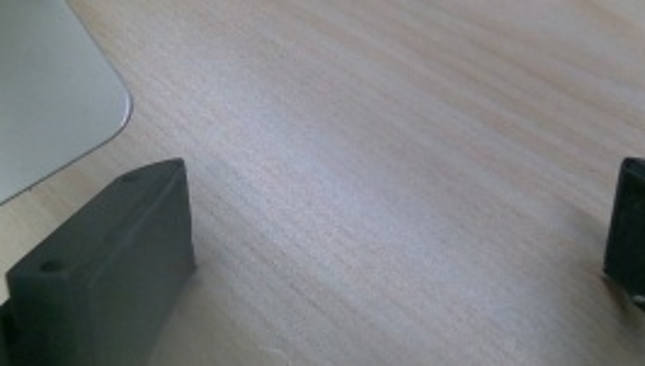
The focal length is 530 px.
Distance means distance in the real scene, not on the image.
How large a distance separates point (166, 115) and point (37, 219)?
0.034m

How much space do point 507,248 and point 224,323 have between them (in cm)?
5.6

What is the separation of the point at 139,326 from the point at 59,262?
0.017 metres

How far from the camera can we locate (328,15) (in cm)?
13.2

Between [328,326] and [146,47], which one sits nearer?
[328,326]

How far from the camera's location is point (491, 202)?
10.8cm

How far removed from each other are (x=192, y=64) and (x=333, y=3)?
0.039 m

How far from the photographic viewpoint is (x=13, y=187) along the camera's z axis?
11.5 centimetres

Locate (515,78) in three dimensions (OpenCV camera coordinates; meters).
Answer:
(0.045, -0.025, 0.121)

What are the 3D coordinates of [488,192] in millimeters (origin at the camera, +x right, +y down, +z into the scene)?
(35, 2, 109)

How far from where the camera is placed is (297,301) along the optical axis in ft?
0.332

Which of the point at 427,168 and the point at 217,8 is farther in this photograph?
the point at 217,8

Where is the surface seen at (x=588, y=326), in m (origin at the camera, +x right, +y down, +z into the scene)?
(0.049, 0.026, 0.096)

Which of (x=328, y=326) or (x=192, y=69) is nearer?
(x=328, y=326)

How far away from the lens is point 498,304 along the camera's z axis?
0.323 ft

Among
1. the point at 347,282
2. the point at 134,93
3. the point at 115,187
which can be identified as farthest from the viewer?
the point at 134,93

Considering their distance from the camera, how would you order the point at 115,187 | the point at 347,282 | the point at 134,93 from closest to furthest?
the point at 115,187 → the point at 347,282 → the point at 134,93

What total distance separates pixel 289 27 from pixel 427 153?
0.048 meters

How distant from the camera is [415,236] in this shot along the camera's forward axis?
10.5cm

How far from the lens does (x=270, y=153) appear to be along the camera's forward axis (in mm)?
115

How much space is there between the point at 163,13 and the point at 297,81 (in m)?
0.041

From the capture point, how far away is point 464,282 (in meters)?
0.101

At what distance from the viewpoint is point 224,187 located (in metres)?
0.113
